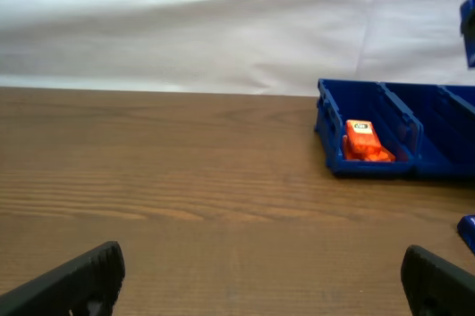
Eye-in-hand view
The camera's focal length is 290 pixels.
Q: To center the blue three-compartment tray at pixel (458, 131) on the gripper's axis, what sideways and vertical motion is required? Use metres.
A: right by 0.265 metres and down by 0.077 metres
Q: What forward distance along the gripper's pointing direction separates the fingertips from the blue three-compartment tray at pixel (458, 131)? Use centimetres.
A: 32.7 centimetres
